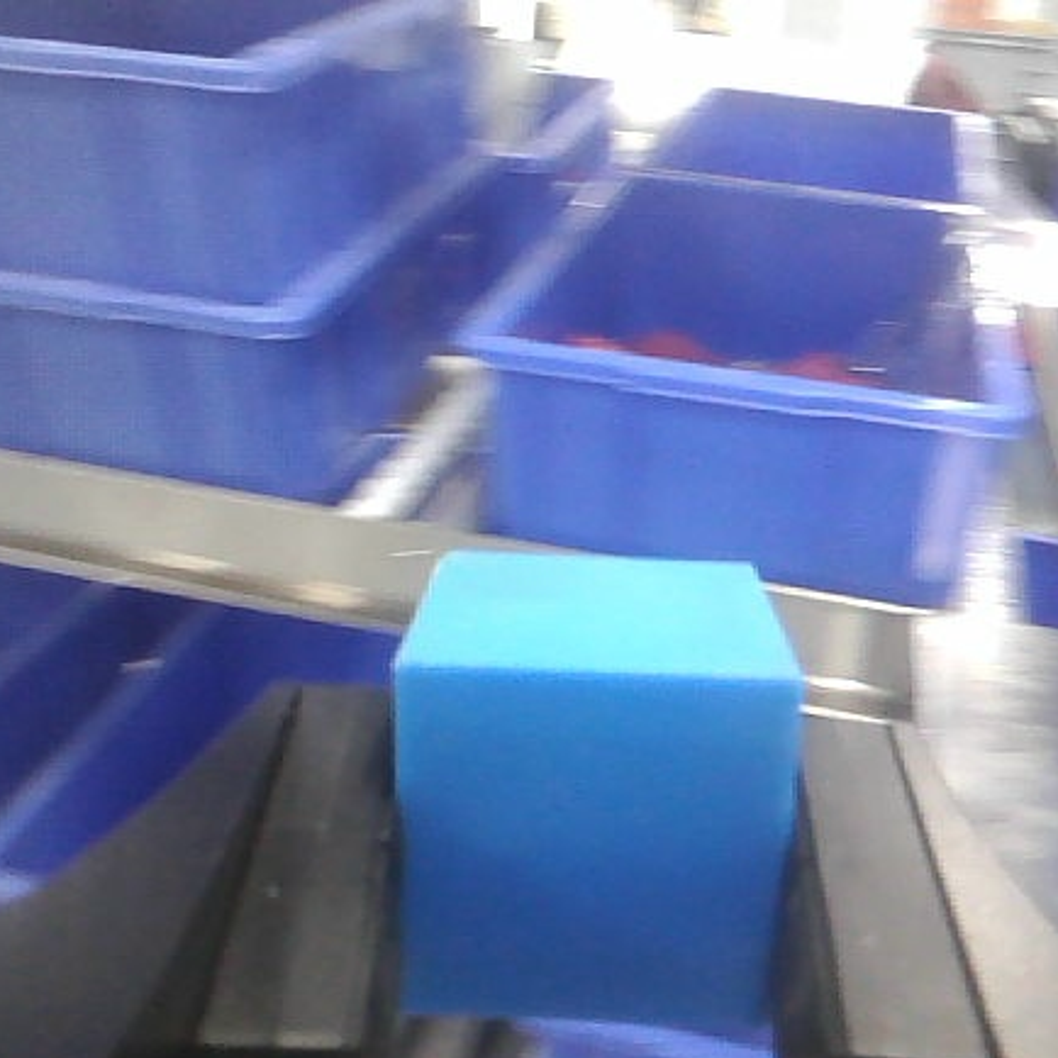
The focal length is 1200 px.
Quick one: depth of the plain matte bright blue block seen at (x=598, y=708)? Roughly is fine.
Roughly 99mm.
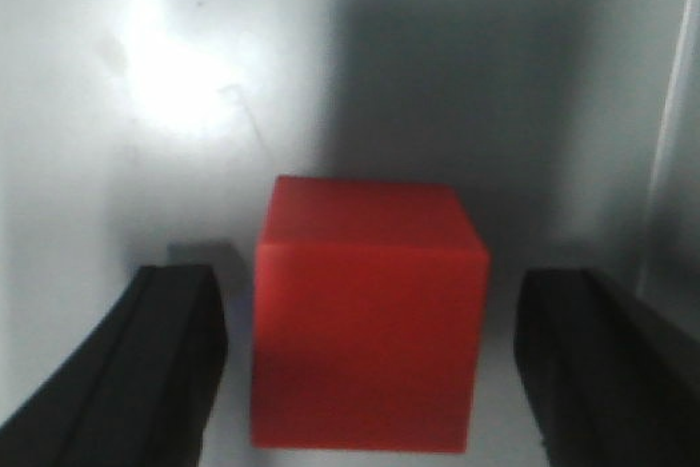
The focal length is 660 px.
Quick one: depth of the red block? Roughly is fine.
Roughly 93mm.
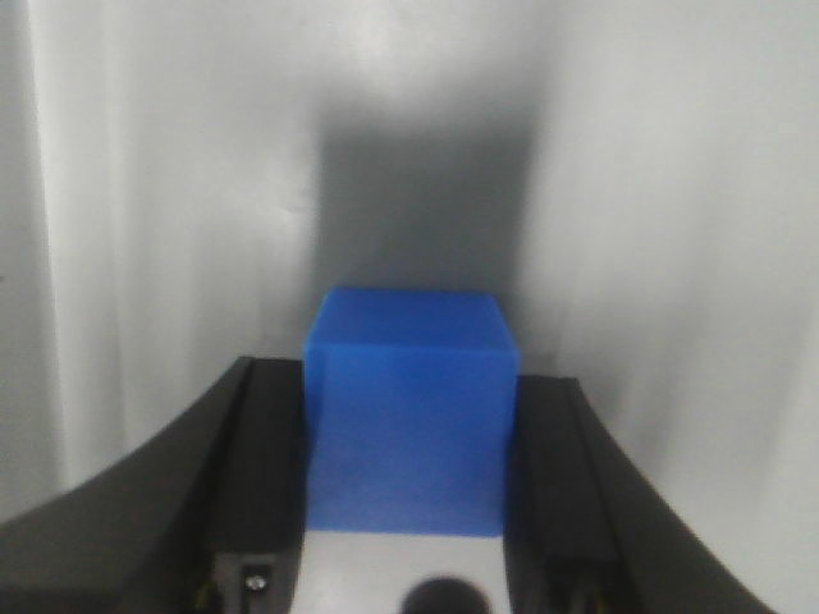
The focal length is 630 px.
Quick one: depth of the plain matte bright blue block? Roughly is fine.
Roughly 102mm.
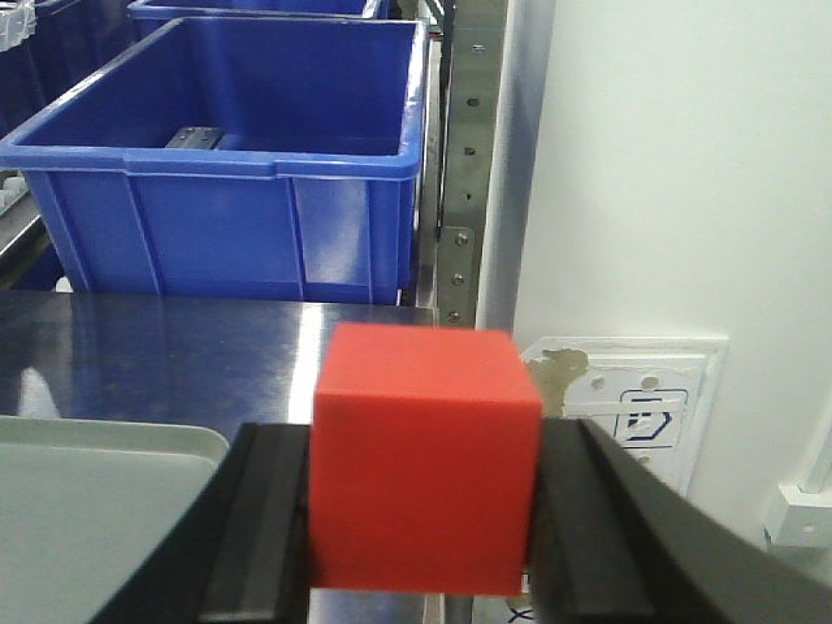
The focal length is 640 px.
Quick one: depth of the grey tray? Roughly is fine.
Roughly 377mm.
